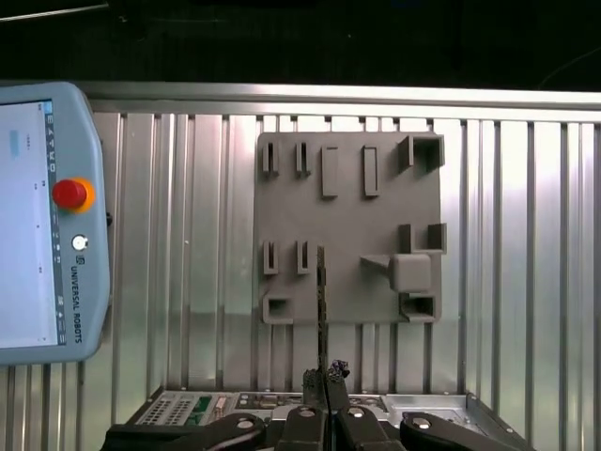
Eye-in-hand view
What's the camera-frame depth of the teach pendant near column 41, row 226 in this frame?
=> 39.0 centimetres
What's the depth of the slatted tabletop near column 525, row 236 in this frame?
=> 43.0 centimetres
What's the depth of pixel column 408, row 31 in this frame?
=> 124.7 centimetres
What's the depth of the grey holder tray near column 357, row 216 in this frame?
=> 42.1 centimetres
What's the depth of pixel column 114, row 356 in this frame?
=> 42.5 centimetres
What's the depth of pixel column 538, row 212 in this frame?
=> 43.1 centimetres
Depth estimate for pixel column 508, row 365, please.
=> 42.6 centimetres
